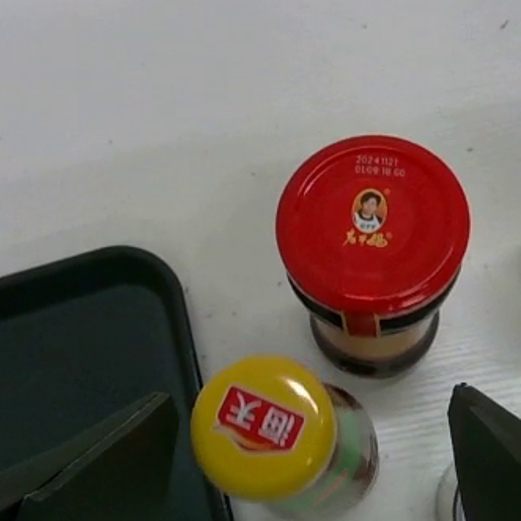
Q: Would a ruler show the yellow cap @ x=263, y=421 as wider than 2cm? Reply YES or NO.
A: YES.
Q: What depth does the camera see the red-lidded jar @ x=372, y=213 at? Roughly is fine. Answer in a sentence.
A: Relative to the camera, the red-lidded jar @ x=372, y=213 sits at a depth of 21cm.
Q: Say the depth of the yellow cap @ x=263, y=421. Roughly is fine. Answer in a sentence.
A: The estimated depth of the yellow cap @ x=263, y=421 from the camera is 14cm.
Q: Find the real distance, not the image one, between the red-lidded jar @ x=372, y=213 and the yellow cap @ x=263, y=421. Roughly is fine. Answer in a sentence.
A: The estimated distance from the yellow cap @ x=263, y=421 to the red-lidded jar @ x=372, y=213 is 10cm.
